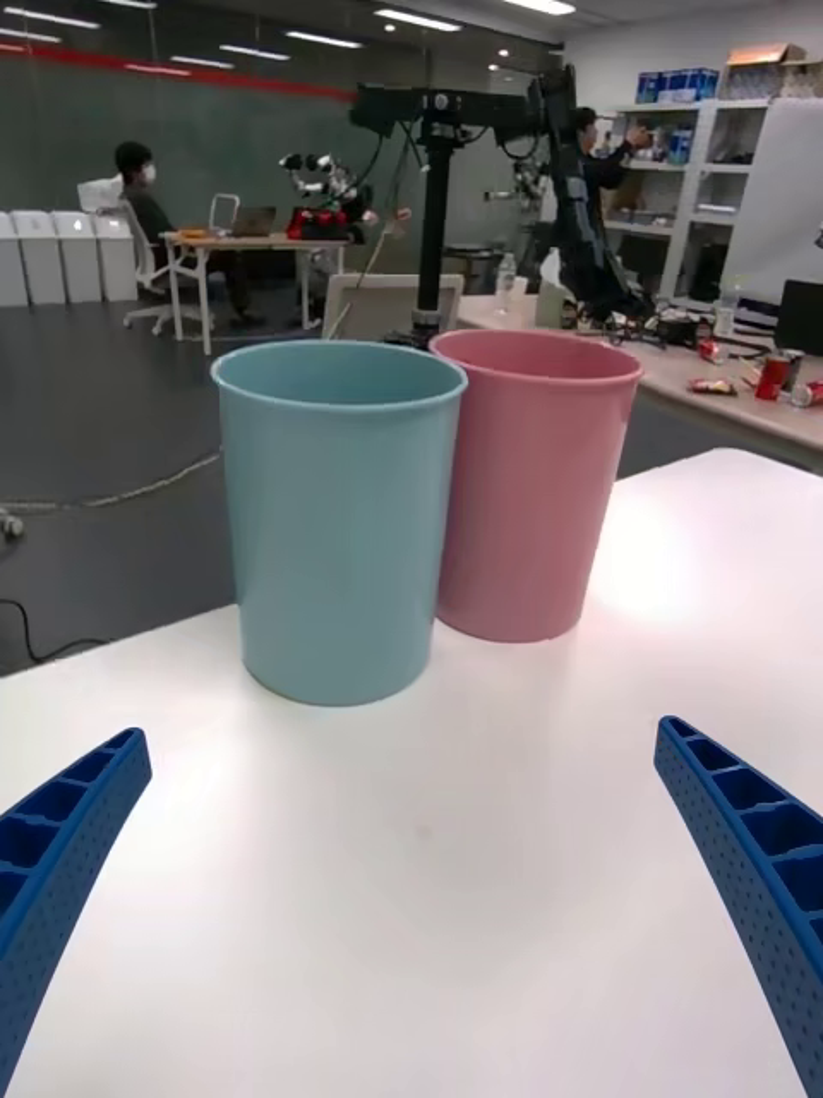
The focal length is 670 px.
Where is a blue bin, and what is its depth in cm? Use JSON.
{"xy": [338, 489], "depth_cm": 39.4}
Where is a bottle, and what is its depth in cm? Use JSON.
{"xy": [506, 271], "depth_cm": 253.1}
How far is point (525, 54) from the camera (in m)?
7.122
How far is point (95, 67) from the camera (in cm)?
570.0
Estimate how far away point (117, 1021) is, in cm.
29.5
